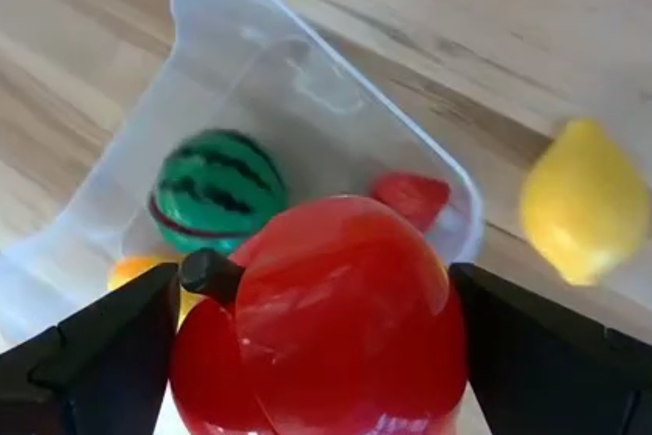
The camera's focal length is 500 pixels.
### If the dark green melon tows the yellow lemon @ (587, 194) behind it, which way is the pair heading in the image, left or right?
left

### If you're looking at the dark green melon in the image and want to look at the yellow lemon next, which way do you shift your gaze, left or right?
right

